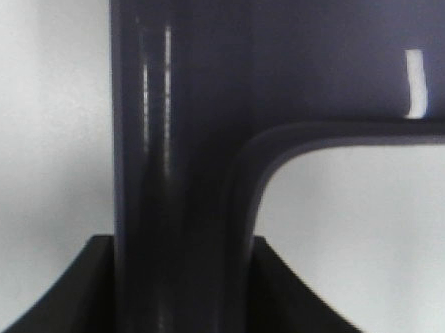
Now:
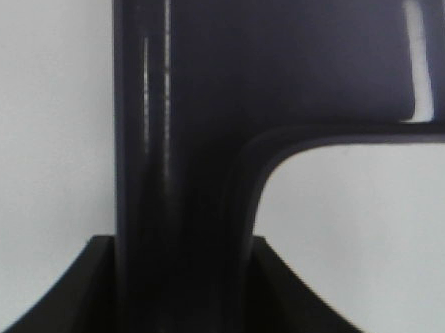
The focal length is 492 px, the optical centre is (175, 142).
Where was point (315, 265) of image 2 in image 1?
[386, 269]
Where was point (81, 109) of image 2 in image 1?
[51, 24]
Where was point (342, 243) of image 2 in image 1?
[428, 241]
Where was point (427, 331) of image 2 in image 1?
out of view
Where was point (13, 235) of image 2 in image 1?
out of view
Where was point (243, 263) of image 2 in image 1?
on the gripper
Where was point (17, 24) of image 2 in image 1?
out of view
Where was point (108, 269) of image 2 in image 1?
on the gripper
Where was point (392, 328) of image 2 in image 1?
out of view
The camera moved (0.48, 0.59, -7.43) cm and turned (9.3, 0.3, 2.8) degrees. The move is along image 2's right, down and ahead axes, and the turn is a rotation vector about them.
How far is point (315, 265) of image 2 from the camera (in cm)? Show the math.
In image 1: (386, 269)
Lens distortion: small
Without the rotation = (386, 269) rotated by (-9.3, -0.3, -2.8) degrees = (403, 347)
Shift in x = 403 − 315 = 88 px
Pixels from centre = 403 − 175 = 228 px
Depth = (focal length × move right − pixels from centre × move ahead) ÷ shift = (492 × 0.48 − 228 × (-7.43)) ÷ 88 = (236.16 − (-1694.04)) ÷ 88 = 1930.2 ÷ 88 = 21.9 cm
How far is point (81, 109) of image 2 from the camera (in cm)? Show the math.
In image 1: (51, 24)
Lens distortion: small
Without the rotation = (51, 24) rotated by (-9.3, -0.3, -2.8) degrees = (48, 112)
Shift in x = 48 − 81 = -33 px
Pixels from centre = 48 − 175 = -127 px
Depth = (focal length × move right − pixels from centre × move ahead) ÷ shift = (492 × 0.48 − (-127) × (-7.43)) ÷ (-33) = (236.16 − 943.61) ÷ (-33) = -707.45 ÷ (-33) = 21.4 cm
